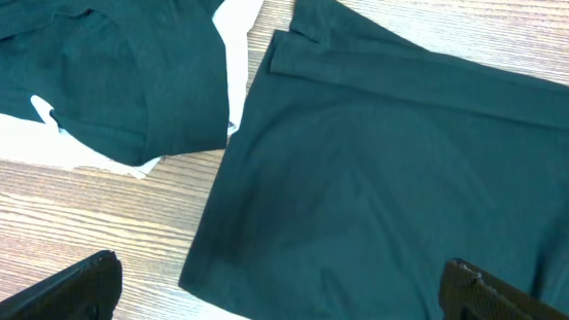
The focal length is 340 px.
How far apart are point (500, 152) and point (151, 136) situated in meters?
0.36

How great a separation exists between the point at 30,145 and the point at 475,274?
347mm

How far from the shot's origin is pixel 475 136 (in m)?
0.37

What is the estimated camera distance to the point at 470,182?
1.217 feet

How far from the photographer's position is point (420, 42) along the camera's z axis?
36.9 centimetres

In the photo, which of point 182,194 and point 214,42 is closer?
point 214,42

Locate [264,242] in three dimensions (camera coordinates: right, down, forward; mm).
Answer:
(-22, 91, 375)

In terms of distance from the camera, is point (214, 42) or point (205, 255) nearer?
point (214, 42)

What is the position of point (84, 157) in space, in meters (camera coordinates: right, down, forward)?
(-0.168, -0.002, 0.279)

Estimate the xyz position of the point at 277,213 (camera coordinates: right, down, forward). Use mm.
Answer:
(-8, 59, 374)

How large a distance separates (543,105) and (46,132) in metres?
0.50

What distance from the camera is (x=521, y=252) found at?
0.37 metres

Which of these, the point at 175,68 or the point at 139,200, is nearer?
the point at 175,68

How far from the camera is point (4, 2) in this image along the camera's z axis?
260mm

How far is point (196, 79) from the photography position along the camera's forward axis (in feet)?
0.83

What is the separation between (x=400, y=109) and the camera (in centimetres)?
36.9

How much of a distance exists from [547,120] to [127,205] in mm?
478

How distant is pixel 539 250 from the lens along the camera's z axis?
371 millimetres

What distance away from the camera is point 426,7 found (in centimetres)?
36.8

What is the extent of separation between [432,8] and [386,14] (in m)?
0.05

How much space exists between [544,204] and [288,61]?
1.069 feet
